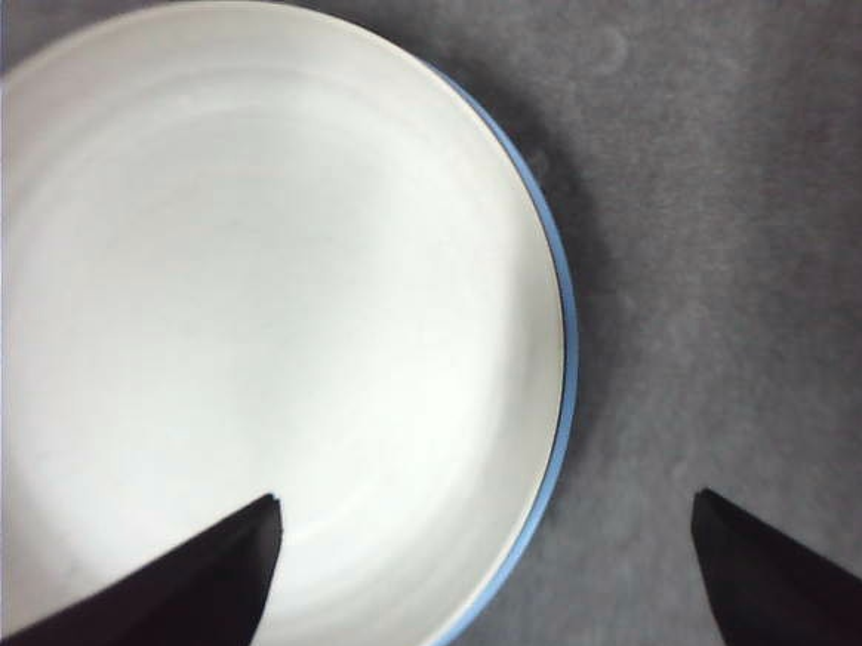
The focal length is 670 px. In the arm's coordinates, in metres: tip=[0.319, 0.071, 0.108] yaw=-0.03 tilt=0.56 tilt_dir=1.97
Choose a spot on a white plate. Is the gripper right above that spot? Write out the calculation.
White plate: pixel (288, 280)
Spot straight below the gripper: (541, 493)
Error right in the picture ≈ -0.086 m
Error up in the picture ≈ 0.065 m
Picture right, in the arm's axes = (cos(yaw), sin(yaw)) = (cos(-0.03), sin(-0.03)) = (1.000, -0.030)
Picture up, in the arm's axes = (-sin(yaw), cos(yaw)) = (0.030, 1.000)
Move = error right · picture right + error up · picture up = -0.086 · (1.000, -0.030) + 0.065 · (0.030, 1.000) = (-0.084, 0.068) m
Goal = tip + move = (0.319, 0.071) + (-0.084, 0.068) = (0.235, 0.139) m
Length of the move = √((-0.084)² + 0.068²) = 0.108 m
Lined up (within 0.02 m)? 0.108 ≥ 0.02, so no
